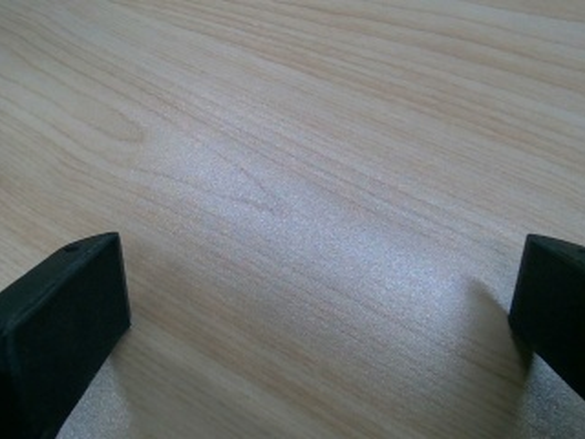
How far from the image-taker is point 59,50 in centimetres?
13.7

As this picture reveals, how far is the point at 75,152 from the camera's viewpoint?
0.117 meters

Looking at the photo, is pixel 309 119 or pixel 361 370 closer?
pixel 361 370

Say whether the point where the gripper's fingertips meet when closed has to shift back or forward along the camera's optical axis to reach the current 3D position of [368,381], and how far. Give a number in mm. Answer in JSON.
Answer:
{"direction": "back", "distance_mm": 23}

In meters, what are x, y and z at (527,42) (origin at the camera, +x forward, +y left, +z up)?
(0.141, -0.083, 0.062)

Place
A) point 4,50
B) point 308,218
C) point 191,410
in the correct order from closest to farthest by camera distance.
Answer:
1. point 191,410
2. point 308,218
3. point 4,50

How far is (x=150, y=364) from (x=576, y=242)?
11.2 centimetres

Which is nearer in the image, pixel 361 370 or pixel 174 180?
pixel 361 370

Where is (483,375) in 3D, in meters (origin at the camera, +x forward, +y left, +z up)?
(0.091, -0.043, -0.035)

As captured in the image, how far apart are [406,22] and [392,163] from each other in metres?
0.063

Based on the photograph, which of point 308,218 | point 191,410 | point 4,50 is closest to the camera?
point 191,410

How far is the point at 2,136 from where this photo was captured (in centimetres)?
11.9

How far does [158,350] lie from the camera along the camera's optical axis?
0.302 ft

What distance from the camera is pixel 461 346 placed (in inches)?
3.69

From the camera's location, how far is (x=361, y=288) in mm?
100

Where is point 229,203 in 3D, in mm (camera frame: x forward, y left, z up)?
(110, 18, 4)

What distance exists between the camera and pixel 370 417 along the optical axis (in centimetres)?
8.7

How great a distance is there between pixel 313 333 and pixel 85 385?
1.93 inches

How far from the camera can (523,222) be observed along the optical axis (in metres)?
0.109

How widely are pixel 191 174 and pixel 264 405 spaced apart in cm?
6.5

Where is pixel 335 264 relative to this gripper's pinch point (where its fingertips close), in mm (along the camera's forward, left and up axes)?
(-10, -5, -5)

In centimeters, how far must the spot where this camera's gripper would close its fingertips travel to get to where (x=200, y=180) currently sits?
3.7

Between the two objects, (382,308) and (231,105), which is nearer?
(382,308)

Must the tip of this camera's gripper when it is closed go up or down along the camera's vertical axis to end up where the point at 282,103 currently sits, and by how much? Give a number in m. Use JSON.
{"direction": "up", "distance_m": 0.044}

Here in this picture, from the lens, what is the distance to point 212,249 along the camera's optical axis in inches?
4.09

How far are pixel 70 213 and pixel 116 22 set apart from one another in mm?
79

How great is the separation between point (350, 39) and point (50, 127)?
0.341 ft
